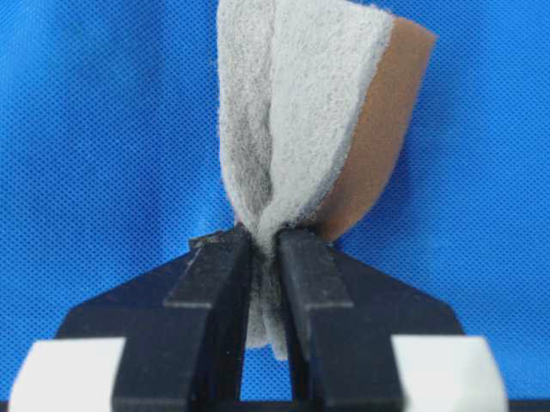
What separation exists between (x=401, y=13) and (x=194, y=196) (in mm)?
87

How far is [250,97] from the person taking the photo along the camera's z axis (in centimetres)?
15.7

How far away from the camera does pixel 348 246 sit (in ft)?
0.606

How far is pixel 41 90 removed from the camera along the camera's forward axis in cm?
17.3

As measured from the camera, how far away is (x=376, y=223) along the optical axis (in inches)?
7.07

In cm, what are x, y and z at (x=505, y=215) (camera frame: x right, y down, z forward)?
(7.4, 0.0, 17.6)

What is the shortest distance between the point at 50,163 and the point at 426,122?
0.389ft

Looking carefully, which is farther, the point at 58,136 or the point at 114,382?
the point at 58,136

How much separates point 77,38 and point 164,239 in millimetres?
68

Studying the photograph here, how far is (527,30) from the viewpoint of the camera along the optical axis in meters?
0.178

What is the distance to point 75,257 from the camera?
17.3 centimetres

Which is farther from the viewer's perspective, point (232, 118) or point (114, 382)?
point (232, 118)

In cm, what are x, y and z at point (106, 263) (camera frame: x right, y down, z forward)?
(-5.1, 1.6, 17.4)

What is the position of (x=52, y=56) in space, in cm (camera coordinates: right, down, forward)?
(-6.8, -4.9, 17.3)

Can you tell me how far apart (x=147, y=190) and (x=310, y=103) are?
5.9 cm

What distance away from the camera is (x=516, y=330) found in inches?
6.90

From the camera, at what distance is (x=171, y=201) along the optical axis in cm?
17.3

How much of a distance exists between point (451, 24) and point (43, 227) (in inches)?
5.65

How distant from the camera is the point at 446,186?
0.177 meters

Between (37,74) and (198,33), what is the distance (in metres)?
0.051
